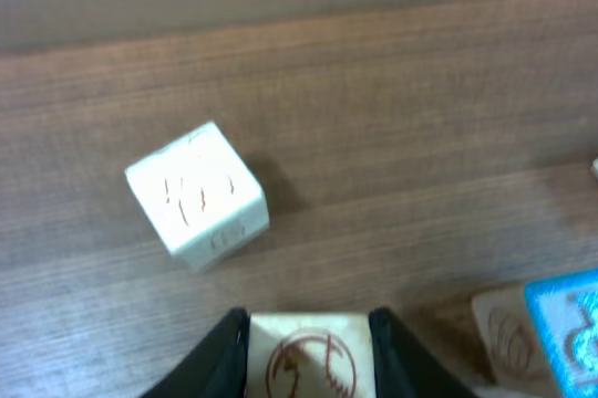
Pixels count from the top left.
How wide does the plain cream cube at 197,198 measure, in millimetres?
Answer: 31 mm
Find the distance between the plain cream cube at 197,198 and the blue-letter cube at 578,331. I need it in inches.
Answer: It's about 4.3 in.
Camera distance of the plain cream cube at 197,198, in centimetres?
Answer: Somewhere near 10.5 cm.
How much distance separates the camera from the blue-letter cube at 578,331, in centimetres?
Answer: The blue-letter cube at 578,331 sits about 9.5 cm away.
